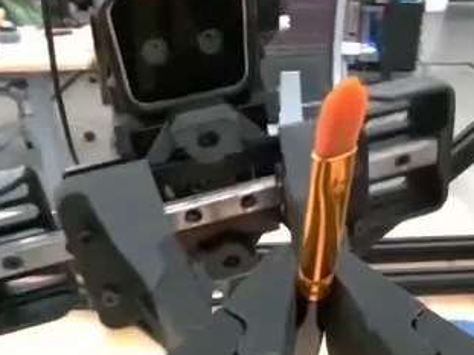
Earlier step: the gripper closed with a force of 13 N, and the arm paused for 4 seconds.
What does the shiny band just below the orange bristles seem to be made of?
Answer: It seems to be made of shiny, gold- or copper-coloured metal.
Work out how long the paintbrush at (325,191) is.
Answer: It's 0.040 m long.
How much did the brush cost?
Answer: Can't tell from the photo.
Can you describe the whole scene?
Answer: A brush with an orange tip stands upright in the foreground, between dark gripper parts. Behind it is a black mechanical assembly with metal rails and bolts. The blurry background looks like an indoor workspace with tables and other equipment.
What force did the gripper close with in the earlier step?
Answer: 13 N
